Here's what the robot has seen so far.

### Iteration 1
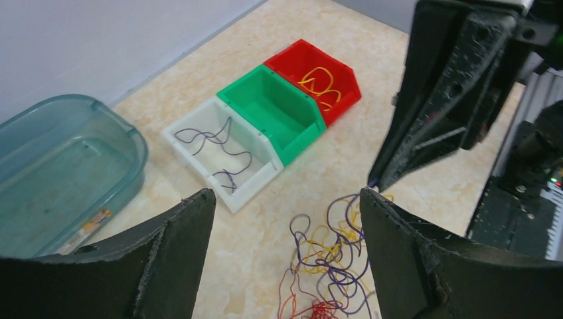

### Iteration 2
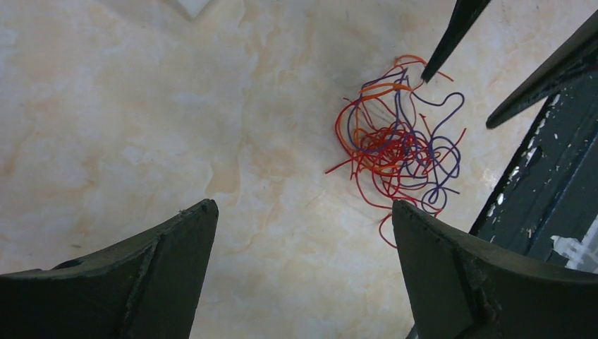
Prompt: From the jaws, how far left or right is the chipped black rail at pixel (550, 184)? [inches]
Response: Around 10.7 inches to the right.

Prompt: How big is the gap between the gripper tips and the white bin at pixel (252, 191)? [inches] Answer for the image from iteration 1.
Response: About 13.4 inches.

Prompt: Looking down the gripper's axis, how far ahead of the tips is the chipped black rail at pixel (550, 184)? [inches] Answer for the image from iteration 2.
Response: About 4.7 inches along the axis.

